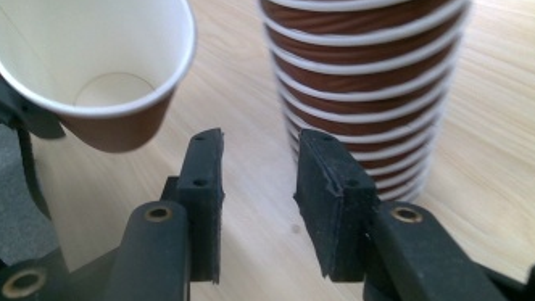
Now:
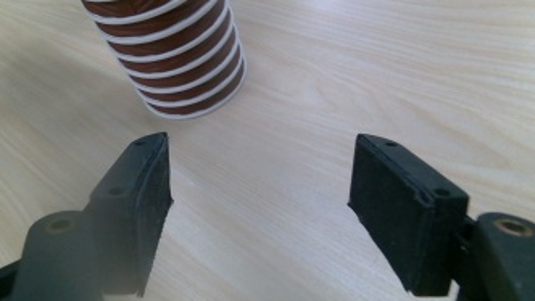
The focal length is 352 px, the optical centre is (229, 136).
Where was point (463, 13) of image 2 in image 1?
out of view
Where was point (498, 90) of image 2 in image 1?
out of view
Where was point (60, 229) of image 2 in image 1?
on the gripper
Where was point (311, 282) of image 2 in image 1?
out of view
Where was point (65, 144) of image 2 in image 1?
hidden
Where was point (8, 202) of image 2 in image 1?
hidden
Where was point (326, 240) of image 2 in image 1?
out of view
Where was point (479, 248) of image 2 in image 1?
on the gripper
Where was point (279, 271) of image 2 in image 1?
out of view
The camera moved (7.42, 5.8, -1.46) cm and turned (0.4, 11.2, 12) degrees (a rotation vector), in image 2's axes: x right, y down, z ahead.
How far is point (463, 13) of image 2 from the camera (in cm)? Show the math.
In image 1: out of view, so can't triangulate
Estimated depth ≈ 25.1 cm
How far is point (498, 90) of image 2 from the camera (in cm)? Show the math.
In image 1: out of view, so can't triangulate
Estimated depth ≈ 20.7 cm
